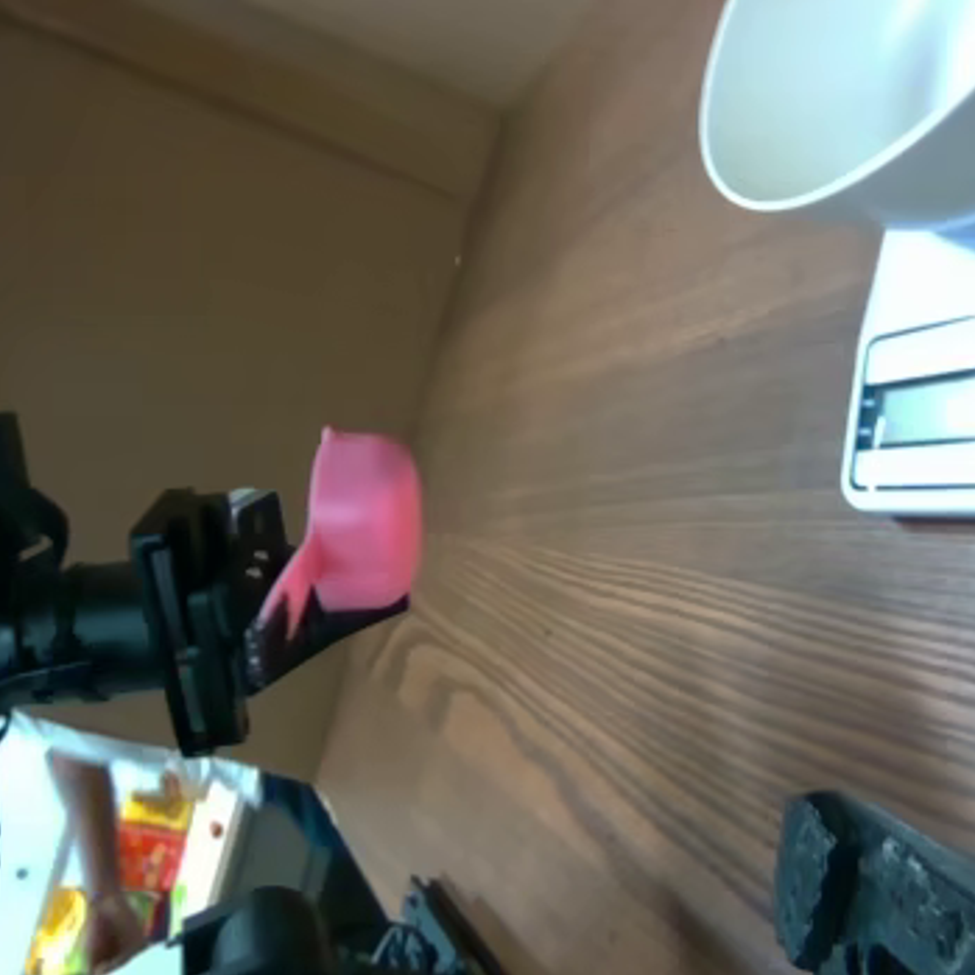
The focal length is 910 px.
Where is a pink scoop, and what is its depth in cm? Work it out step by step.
Position in the image: (358, 557)
Endpoints: (332, 609), (391, 443)
Apparent span = √((391 - 332)² + (609 - 443)²) = 176 px
Real span ≈ 6.8 cm
Depth = focal length × real span / apparent span = 910 × 6.8 / 176 = 35.2 cm
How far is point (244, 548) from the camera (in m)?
0.39
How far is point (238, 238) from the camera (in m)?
0.97
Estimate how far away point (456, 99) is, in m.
1.02
